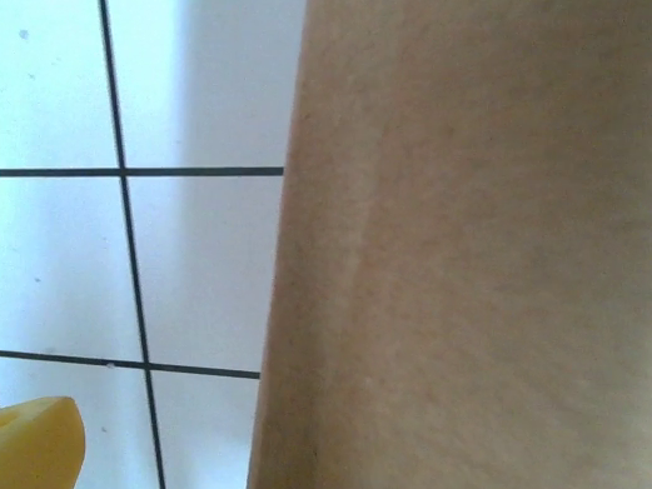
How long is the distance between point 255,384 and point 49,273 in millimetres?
120

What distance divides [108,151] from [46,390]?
0.14 metres

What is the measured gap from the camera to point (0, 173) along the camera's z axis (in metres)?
0.24

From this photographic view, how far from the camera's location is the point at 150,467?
0.27m

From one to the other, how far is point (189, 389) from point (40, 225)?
0.364ft

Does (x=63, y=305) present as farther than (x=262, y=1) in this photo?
Yes

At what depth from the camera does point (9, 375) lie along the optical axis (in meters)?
0.27

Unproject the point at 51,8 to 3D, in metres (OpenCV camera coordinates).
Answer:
(-0.121, -0.104, 0.214)

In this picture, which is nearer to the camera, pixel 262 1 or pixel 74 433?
pixel 74 433

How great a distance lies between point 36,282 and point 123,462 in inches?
4.35

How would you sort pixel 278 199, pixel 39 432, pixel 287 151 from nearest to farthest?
pixel 39 432 → pixel 287 151 → pixel 278 199

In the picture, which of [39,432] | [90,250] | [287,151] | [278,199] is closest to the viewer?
[39,432]

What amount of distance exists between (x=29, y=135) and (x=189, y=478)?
0.20 m

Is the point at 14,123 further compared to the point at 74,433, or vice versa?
the point at 14,123

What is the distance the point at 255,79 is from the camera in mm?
206

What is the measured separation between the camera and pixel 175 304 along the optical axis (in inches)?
9.47

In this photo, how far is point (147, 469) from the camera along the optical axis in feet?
0.89

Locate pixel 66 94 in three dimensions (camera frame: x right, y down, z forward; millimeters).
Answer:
(-118, -69, 223)

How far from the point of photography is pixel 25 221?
244 mm

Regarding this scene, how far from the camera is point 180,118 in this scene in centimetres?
21.6

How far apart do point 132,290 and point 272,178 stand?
0.09 meters

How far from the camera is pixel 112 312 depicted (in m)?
0.25

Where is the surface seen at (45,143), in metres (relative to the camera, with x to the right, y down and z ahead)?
(-0.133, -0.048, 0.231)
